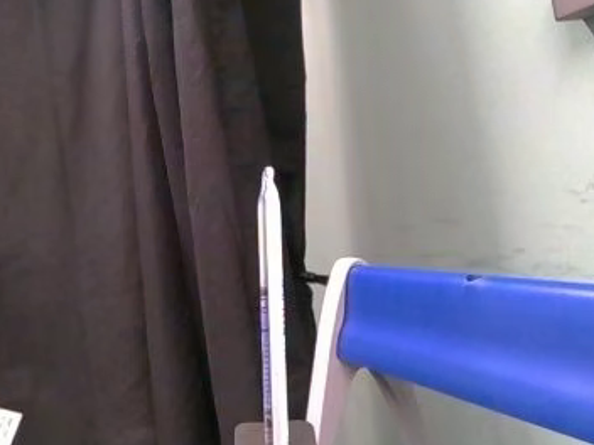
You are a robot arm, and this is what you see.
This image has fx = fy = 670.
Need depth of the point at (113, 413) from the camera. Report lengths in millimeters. I'd estimate 1101 millimeters.
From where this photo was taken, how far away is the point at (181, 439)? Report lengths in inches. 38.7 inches from the camera.
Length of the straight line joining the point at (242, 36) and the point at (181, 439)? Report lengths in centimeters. They're about 59.3 centimeters apart.
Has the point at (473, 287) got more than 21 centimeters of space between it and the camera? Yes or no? yes
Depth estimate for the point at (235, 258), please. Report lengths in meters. The camera is 0.880 meters from the point at (235, 258).
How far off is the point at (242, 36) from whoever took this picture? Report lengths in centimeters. Approximately 91.8 centimeters.
